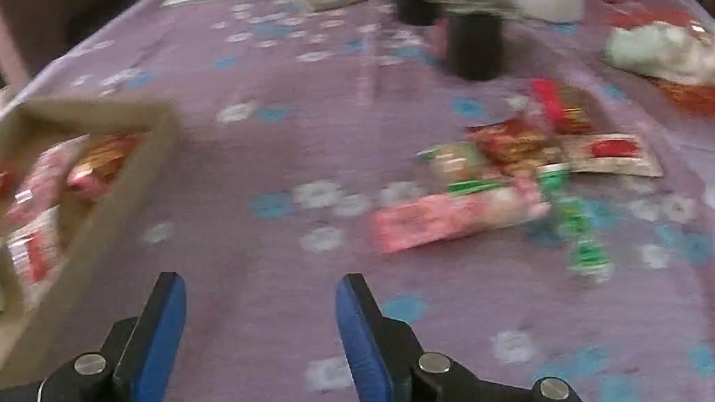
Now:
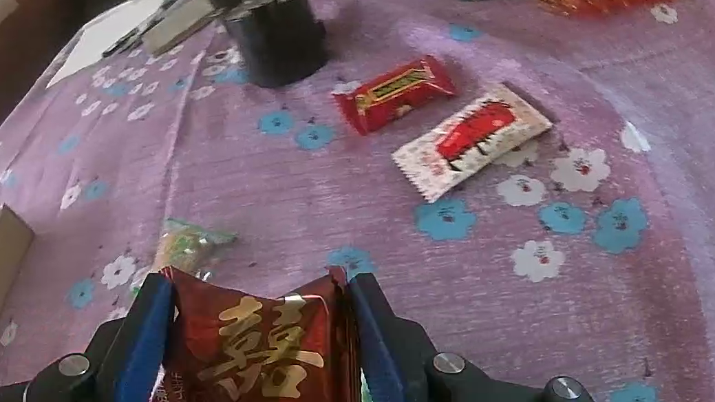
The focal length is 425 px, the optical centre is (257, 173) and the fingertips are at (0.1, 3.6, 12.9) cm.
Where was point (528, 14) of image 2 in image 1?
[649, 92]
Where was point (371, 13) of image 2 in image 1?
[541, 48]
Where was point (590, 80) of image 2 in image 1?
[686, 153]
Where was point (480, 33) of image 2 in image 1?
[623, 95]
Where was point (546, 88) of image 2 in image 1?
[662, 149]
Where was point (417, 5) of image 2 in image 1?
[575, 55]
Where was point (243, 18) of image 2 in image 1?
[461, 14]
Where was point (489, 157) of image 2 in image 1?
[628, 181]
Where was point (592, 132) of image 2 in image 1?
[687, 187]
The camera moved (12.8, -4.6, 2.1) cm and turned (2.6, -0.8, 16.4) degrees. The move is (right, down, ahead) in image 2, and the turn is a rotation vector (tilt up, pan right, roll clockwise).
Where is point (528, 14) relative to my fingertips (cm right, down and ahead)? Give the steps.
Same point in image 1: (649, 92)
Lens distortion: too large to triangulate
Depth ≈ 21.1 cm
Right of the camera ≈ 16.8 cm
Down from the camera ≈ -9.9 cm
Offset = (right, down, depth) - fingertips = (16.8, -9.9, 21.1) - (0.1, 3.6, 12.9) = (16.7, -13.5, 8.2) cm
Is that point where the fingertips would close? no
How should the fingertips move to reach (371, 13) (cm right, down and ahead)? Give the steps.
Same point in image 1: (541, 48)
Lens distortion: too large to triangulate
Depth ≈ 27.5 cm
Right of the camera ≈ 7.9 cm
Down from the camera ≈ -11.2 cm
Offset = (right, down, depth) - fingertips = (7.9, -11.2, 27.5) - (0.1, 3.6, 12.9) = (7.8, -14.8, 14.6) cm
Is that point where the fingertips would close? no
